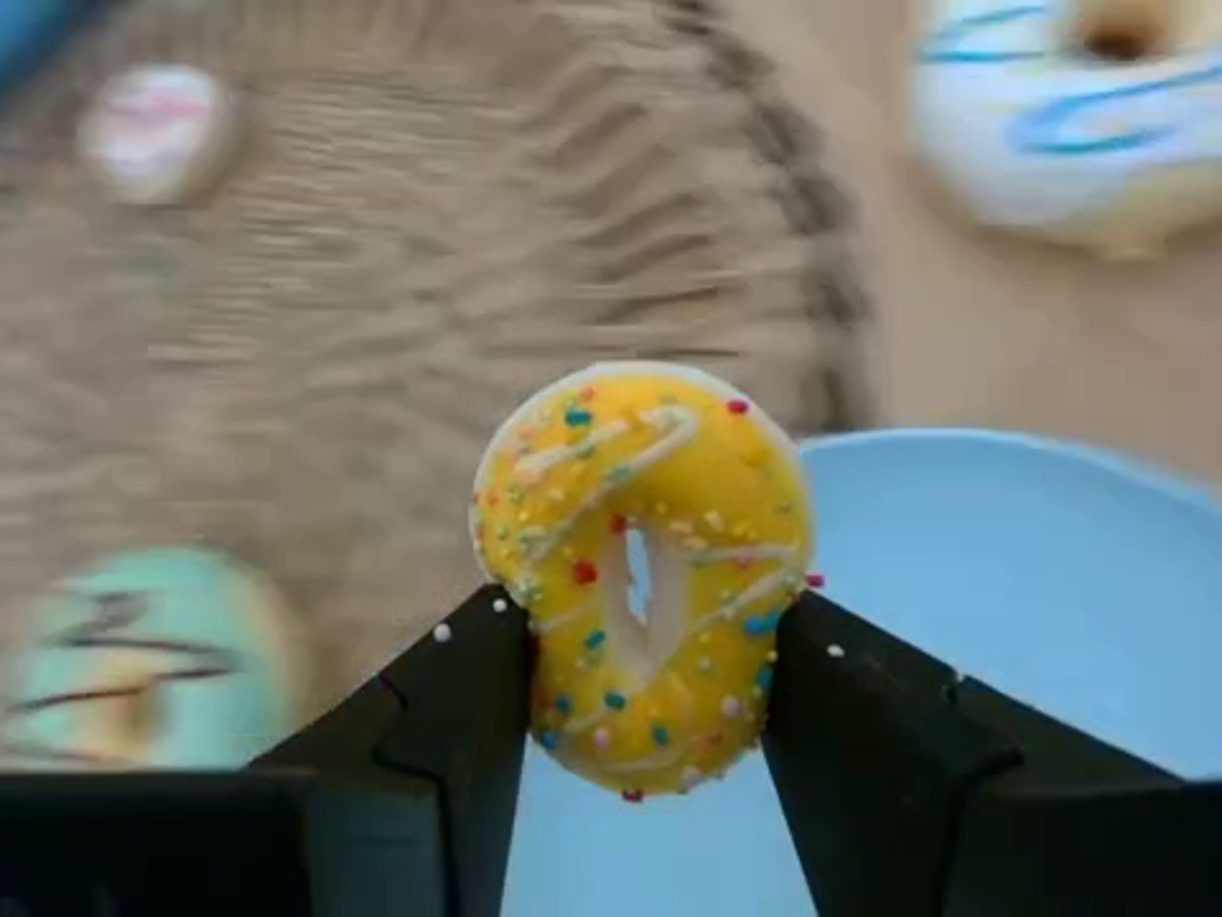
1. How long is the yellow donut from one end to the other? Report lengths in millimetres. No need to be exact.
Approximately 47 millimeters
